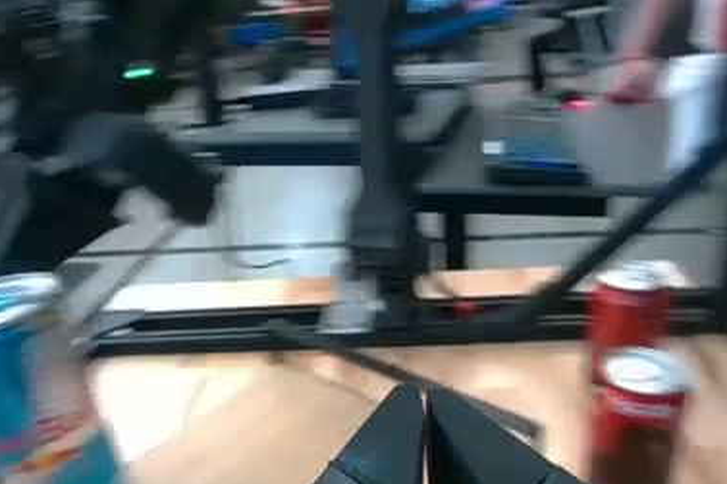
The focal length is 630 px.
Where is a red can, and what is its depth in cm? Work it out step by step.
Pixel: (633, 292)
Edges: (591, 323), (664, 323)
Span in the image = 664 - 591 = 73 px
Physical span ~ 6.1 cm
Depth = focal length * physical span / span in the image = 630 * 6.1 / 73 = 52.6 cm
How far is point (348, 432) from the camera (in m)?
0.37
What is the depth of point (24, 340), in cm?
25.2
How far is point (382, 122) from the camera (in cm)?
60.3
